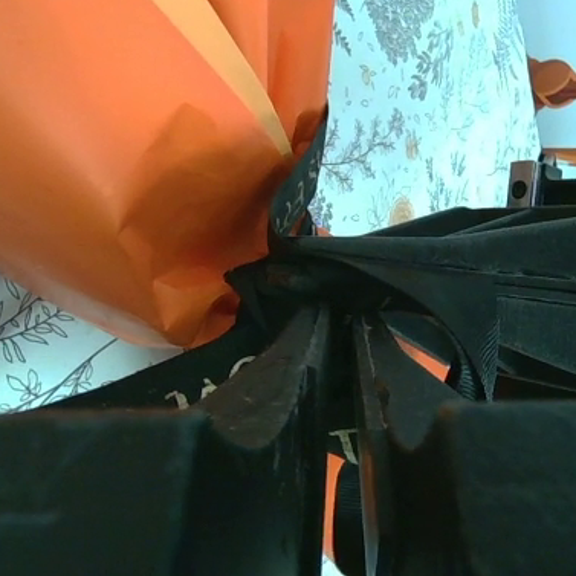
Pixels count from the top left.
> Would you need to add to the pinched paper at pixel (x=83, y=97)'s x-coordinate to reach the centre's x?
Yes.
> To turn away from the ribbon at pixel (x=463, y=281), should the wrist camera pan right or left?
Left.
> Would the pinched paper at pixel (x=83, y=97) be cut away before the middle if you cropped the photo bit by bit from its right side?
No.
